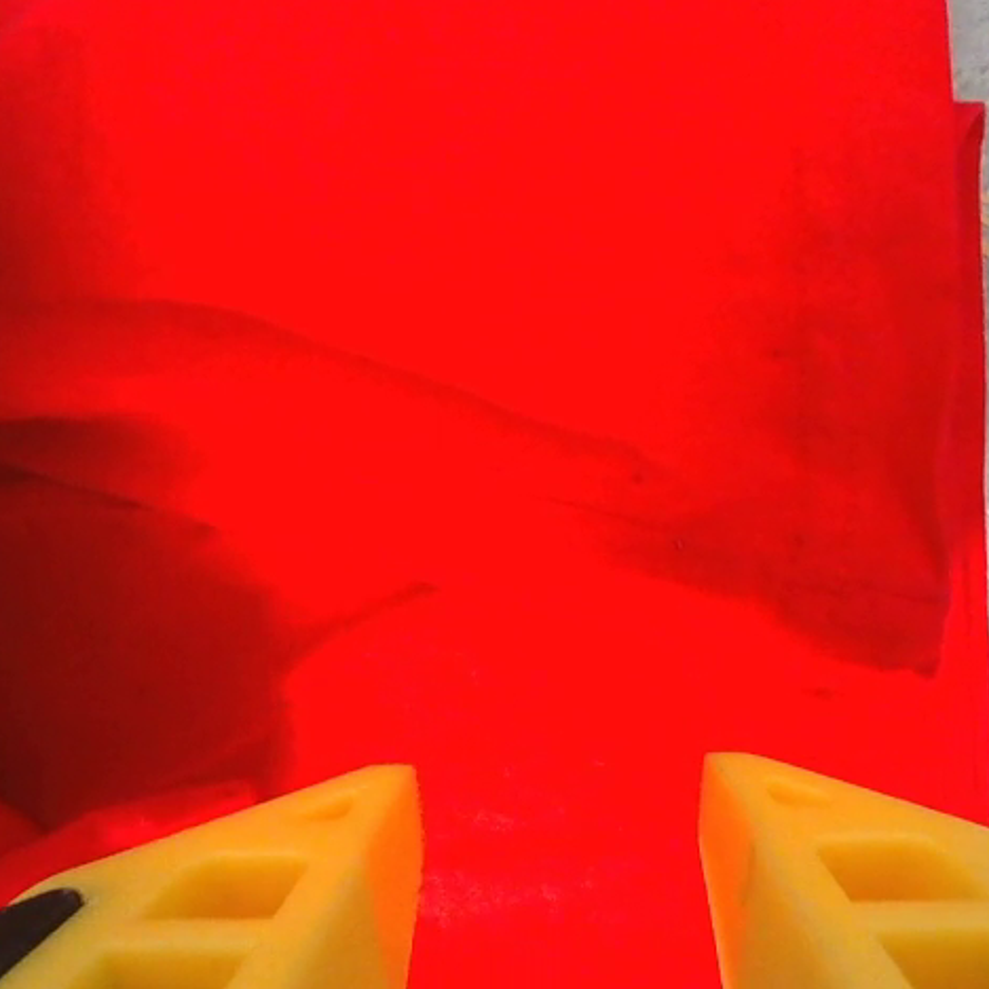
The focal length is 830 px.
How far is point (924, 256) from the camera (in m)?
0.123
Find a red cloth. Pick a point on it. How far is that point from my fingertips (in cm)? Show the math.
Where the fingertips would meet: pixel (559, 797), depth ≈ 9.3 cm
Red cloth: pixel (535, 315), depth ≈ 13.7 cm
Ahead = object depth − fingertip depth = 13.7 − 9.3 = 4.4 cm
Right of the fingertips ≈ -0.3 cm
Down from the fingertips ≈ -6.3 cm
Distance = √(ahead² + right² + down²) = √(4.4² + (-0.3)² + (-6.3)²) = 7.7 cm
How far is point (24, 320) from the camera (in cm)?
15.6
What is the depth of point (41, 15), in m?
0.144
